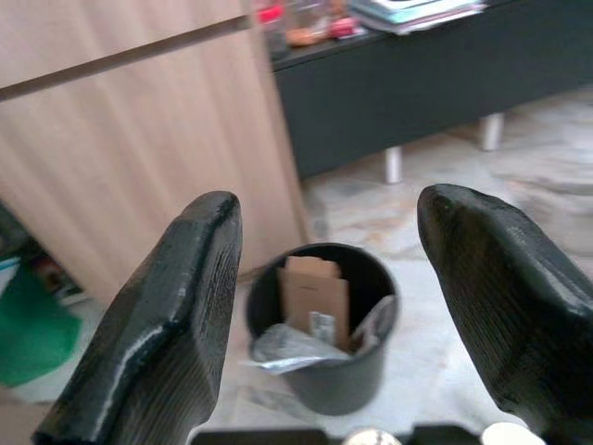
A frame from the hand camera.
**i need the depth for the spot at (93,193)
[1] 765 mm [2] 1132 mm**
[1] 765 mm

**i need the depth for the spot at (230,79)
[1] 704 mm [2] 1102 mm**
[1] 704 mm

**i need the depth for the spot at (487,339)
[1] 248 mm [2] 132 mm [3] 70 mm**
[3] 70 mm

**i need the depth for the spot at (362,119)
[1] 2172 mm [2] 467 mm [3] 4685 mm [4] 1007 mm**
[4] 1007 mm

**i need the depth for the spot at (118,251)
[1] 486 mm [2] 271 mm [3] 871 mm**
[3] 871 mm

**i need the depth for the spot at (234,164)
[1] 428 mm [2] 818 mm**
[2] 818 mm

